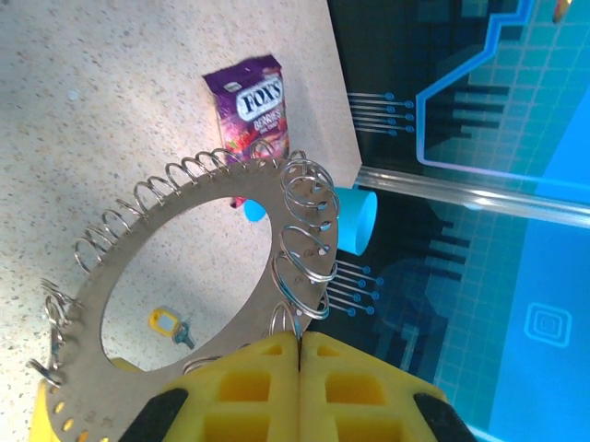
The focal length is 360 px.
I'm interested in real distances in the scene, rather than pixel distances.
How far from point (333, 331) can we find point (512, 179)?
0.533 meters

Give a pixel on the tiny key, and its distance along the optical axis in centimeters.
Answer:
(167, 322), 41.2 centimeters

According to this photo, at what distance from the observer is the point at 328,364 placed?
73 millimetres

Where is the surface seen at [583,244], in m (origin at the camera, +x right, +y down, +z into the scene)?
(0.625, 0.052, 0.769)

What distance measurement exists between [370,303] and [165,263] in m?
0.570

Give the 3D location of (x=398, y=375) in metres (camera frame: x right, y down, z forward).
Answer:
(0.020, 0.030, 0.068)

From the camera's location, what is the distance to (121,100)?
30.1 cm

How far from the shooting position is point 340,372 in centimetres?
7.1

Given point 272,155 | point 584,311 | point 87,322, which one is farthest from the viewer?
point 584,311

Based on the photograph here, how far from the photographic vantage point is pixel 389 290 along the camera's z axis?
2.770 ft

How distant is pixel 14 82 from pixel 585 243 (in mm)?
984

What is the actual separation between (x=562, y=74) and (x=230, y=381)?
27.48 inches

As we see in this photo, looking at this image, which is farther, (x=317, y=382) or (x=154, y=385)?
(x=154, y=385)

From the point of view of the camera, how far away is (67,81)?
26.0 cm

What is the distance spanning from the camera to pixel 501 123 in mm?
682

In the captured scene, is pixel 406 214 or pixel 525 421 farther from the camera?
pixel 406 214

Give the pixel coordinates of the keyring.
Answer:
(81,322)

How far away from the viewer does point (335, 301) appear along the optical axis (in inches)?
34.17

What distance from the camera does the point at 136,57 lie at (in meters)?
0.305
